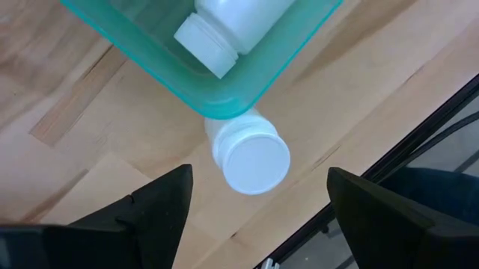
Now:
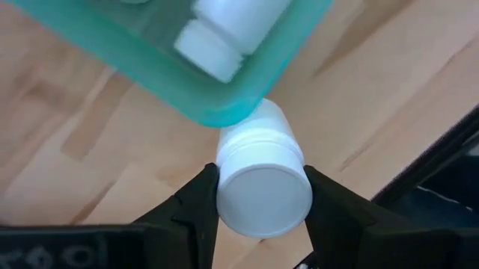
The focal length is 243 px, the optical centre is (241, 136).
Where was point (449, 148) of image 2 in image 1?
[401, 156]
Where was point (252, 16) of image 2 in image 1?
[253, 18]
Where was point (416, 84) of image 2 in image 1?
[380, 97]
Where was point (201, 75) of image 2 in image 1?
[193, 68]
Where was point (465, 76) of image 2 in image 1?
[418, 95]
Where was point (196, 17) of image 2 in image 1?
[196, 11]
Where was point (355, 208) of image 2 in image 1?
on the gripper
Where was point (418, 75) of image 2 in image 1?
[382, 90]
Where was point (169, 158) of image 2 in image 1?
[150, 149]
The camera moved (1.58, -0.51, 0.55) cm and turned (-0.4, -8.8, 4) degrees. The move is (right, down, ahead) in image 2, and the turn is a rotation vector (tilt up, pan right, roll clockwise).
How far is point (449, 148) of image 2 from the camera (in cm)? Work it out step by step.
Same point in image 1: (401, 156)
Lens distortion: small
Corrected for the turn = (401, 156) rotated by (0.4, 8.8, -4) degrees = (462, 143)
Parallax in x = 462 - 449 = 13 px
Pixels from centre = 462 - 241 = 221 px
Depth = (focal length * move right - pixels from centre * move ahead) / parallax = (243 * 1.58 - 221 * 0.55) / 13 = (383.94 - 121.55) / 13 = 262.39 / 13 = 20.2 cm
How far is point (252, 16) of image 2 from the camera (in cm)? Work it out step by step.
Same point in image 1: (253, 18)
Lens distortion: small
Corrected for the turn = (253, 18) rotated by (0.4, 8.8, -4) degrees = (282, 12)
Parallax in x = 282 - 252 = 30 px
Pixels from centre = 282 - 241 = 41 px
Depth = (focal length * move right - pixels from centre * move ahead) / parallax = (243 * 1.58 - 41 * 0.55) / 30 = (383.94 - 22.55) / 30 = 361.39 / 30 = 12.0 cm
